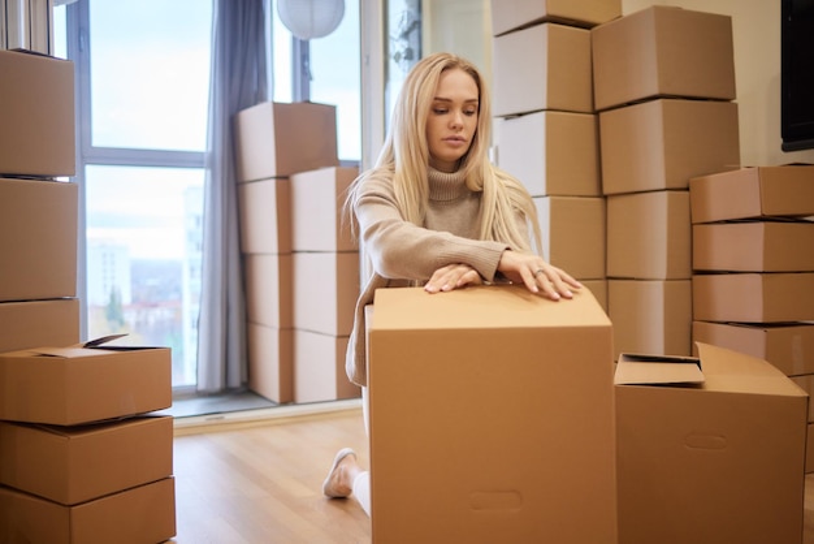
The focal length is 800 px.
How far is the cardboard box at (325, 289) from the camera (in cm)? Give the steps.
Endpoints: (325, 252), (325, 334)
Physical span: about 33.9 cm
Span in pixels = 334 - 252 = 82 px
Depth = focal length * physical span / span in pixels = 800 * 33.9 / 82 = 330.7 cm
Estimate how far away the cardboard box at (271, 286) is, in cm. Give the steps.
Endpoints: (267, 254), (269, 326)
Physical span: about 31.8 cm
Span in pixels = sqrt((269 - 267)^2 + (326 - 254)^2) = 72 px
Depth = focal length * physical span / span in pixels = 800 * 31.8 / 72 = 353.3 cm
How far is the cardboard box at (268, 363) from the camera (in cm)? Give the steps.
Endpoints: (272, 327), (272, 401)
Physical span: about 33.1 cm
Span in pixels = 401 - 327 = 74 px
Depth = focal length * physical span / span in pixels = 800 * 33.1 / 74 = 357.8 cm
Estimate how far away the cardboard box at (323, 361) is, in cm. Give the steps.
Endpoints: (311, 331), (311, 402)
Physical span: about 29.7 cm
Span in pixels = 402 - 331 = 71 px
Depth = focal length * physical span / span in pixels = 800 * 29.7 / 71 = 334.6 cm
